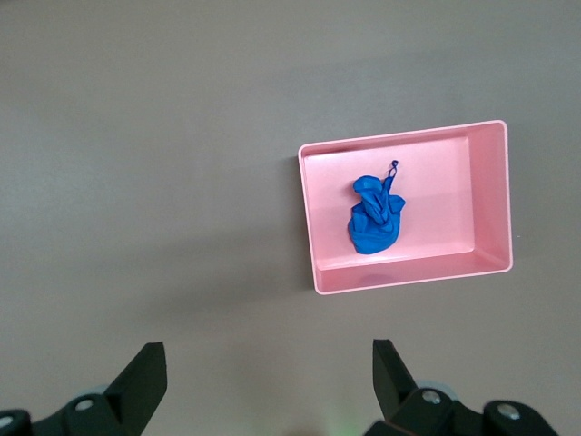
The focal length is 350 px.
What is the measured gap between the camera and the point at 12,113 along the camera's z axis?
0.626m

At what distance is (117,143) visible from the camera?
63.3 cm

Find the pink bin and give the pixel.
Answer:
(312,227)

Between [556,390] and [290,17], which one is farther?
[556,390]

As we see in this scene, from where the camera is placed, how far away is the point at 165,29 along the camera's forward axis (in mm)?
603

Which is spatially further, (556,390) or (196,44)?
(556,390)

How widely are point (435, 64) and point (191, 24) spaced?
429mm

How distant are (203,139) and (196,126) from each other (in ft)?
0.084

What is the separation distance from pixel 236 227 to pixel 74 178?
1.021 feet

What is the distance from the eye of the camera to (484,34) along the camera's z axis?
601mm

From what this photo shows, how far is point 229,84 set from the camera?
61.6cm

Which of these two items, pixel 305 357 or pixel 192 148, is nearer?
pixel 192 148

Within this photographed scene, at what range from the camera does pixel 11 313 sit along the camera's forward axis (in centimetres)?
68.3

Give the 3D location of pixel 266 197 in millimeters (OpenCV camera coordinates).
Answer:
(-48, -40, 646)

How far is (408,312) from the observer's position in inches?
26.68

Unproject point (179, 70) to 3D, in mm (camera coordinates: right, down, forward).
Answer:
(-199, -262, 613)

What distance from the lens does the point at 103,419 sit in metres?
0.096

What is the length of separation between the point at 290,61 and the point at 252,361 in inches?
22.44
